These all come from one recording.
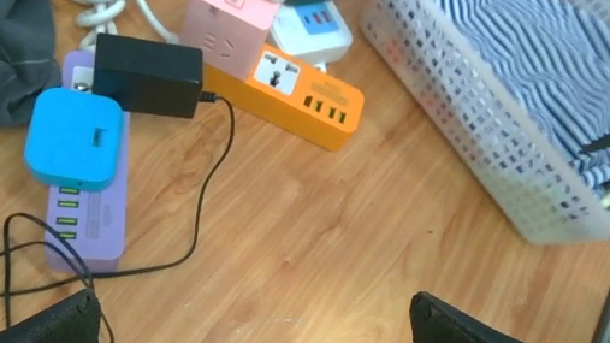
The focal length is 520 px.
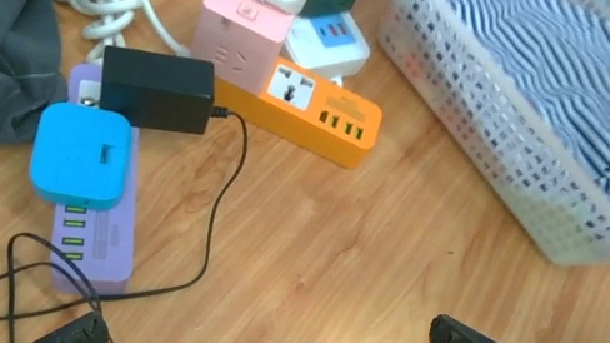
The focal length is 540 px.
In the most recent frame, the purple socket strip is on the left.
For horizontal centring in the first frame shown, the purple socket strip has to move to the right.
